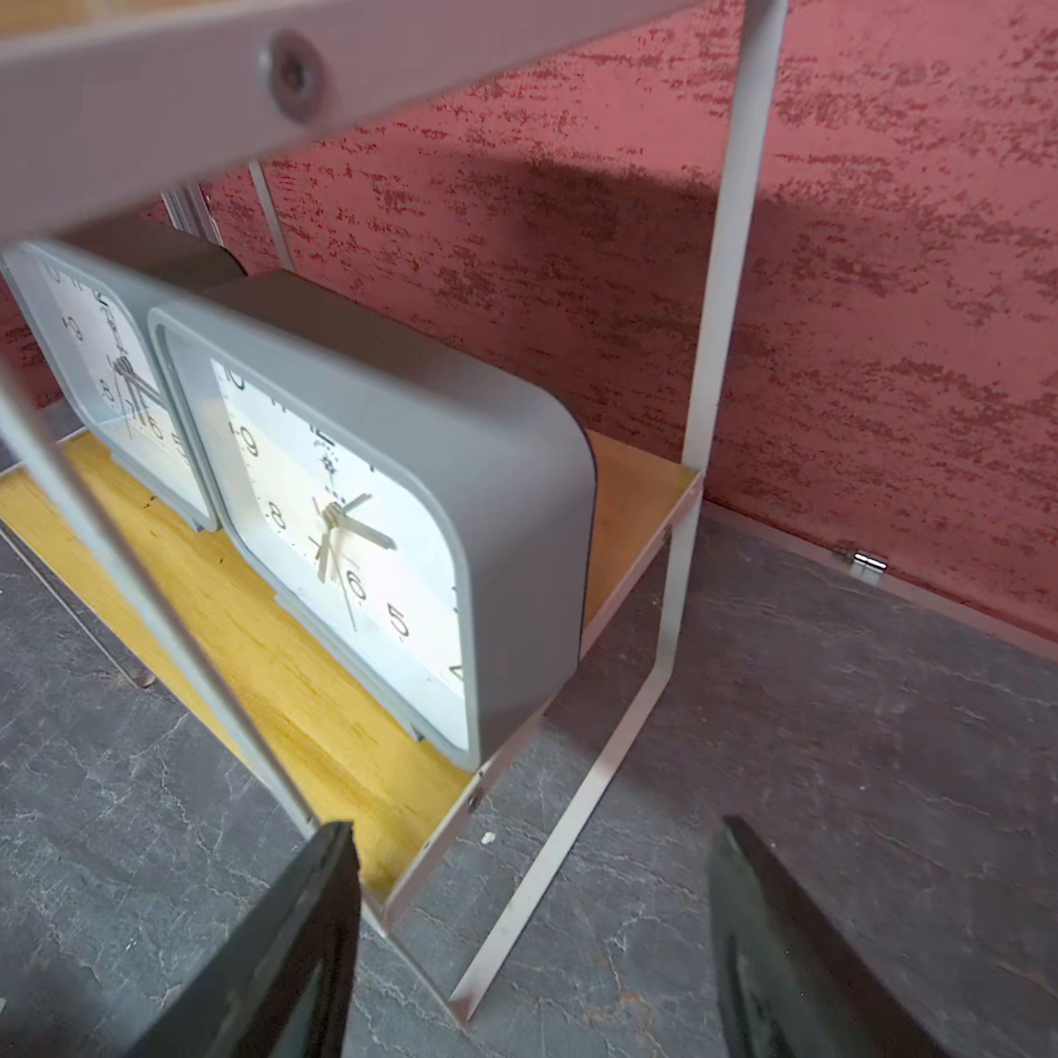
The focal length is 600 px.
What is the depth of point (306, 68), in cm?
6.6
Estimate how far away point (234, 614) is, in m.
0.229
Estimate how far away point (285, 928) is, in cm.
7.2
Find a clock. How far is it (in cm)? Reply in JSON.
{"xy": [403, 472], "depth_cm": 11.8}
